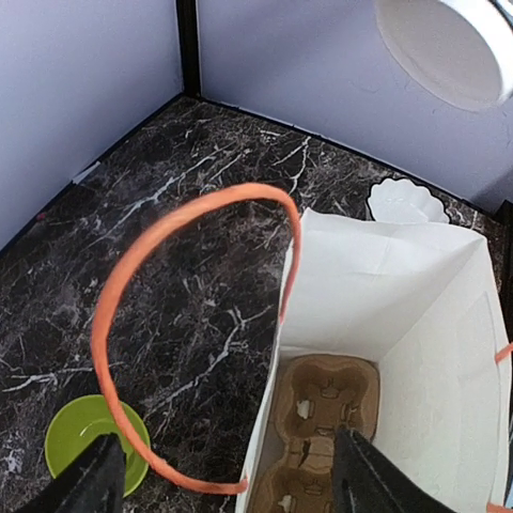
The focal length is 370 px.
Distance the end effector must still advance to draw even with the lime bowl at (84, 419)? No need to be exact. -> around 19 cm
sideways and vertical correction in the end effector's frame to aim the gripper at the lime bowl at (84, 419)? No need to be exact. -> 15 cm to the left, 21 cm down
